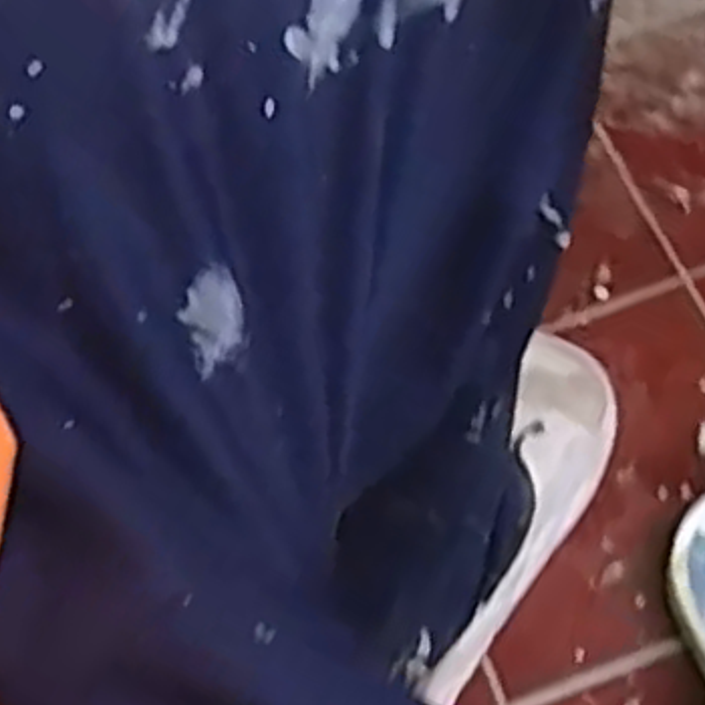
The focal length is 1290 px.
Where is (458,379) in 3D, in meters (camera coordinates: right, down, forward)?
(0.040, 0.010, 0.488)

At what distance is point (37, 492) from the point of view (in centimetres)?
32.0

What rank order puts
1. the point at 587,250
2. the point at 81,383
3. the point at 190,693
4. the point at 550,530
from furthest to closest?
the point at 587,250 > the point at 550,530 > the point at 81,383 > the point at 190,693

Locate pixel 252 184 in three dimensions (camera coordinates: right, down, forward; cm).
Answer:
(-2.7, -4.5, 34.6)

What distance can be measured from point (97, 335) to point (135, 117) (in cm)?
6.0

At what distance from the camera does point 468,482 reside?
55.9 centimetres

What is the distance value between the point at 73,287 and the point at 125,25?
7.3 cm

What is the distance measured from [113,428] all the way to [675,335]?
0.505 m

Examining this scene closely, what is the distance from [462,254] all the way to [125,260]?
0.113 metres

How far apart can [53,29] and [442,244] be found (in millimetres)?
130

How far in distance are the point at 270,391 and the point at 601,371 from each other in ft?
1.391

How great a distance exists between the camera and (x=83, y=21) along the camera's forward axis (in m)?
0.353

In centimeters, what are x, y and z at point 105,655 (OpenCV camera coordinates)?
(-5.5, 6.8, 30.0)

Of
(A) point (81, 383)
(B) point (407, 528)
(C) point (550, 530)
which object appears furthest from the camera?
(C) point (550, 530)

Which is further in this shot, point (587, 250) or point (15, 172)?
point (587, 250)

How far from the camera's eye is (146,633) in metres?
0.290

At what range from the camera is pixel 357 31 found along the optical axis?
1.144 feet

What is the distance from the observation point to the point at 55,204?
347mm

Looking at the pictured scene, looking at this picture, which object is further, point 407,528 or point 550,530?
point 550,530

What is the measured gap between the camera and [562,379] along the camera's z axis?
2.348 ft

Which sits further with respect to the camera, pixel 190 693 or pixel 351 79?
pixel 351 79

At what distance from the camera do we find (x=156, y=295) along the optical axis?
341mm

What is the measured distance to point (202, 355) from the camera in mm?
339
